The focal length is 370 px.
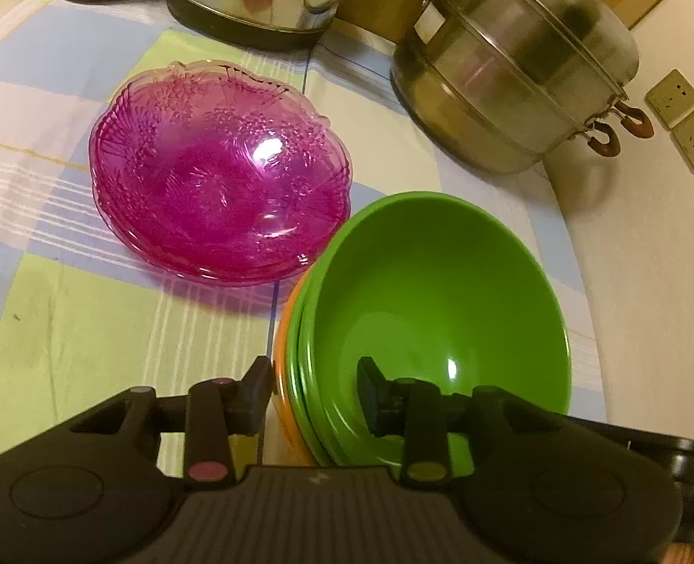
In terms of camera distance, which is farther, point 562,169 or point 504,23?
point 562,169

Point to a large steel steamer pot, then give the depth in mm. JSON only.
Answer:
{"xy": [517, 67], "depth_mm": 316}

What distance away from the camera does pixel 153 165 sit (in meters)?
0.229

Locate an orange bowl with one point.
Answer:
(279, 351)

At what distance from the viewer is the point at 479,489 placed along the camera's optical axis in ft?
0.180

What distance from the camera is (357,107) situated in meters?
0.396

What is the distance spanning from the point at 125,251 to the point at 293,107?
0.172 metres

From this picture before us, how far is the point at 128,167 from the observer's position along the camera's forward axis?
0.676ft

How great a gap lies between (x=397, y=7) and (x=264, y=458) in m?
0.614

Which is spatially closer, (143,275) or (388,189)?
(143,275)

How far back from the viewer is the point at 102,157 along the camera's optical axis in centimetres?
18.1

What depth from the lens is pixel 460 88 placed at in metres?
0.366

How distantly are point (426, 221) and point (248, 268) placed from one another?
0.104 metres

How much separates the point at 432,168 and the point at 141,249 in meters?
0.335

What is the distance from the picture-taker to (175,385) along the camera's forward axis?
20.0 cm

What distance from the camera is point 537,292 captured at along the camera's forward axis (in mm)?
190

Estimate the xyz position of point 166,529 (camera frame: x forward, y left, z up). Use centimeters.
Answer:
(4.3, 2.7, -3.8)

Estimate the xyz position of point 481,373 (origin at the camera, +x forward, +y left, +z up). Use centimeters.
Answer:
(21.4, -8.3, -5.6)

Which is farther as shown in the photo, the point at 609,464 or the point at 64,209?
the point at 64,209
